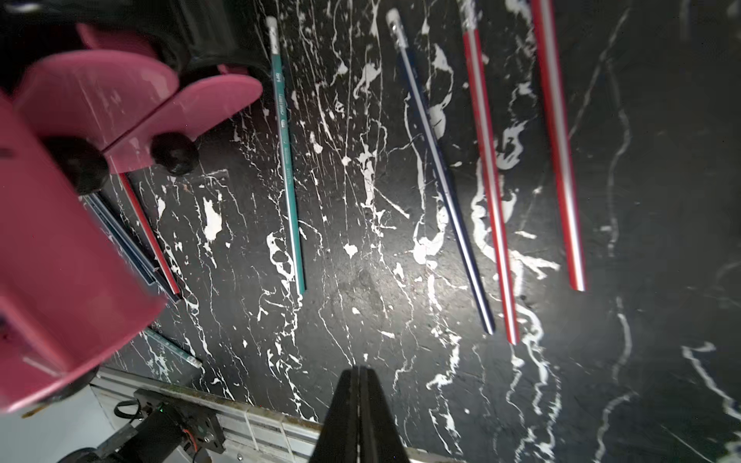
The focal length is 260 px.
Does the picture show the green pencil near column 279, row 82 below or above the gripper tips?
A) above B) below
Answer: A) above
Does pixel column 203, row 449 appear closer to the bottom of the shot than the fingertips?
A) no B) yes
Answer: B) yes
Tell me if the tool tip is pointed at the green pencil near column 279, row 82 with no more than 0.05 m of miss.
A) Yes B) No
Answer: B) No
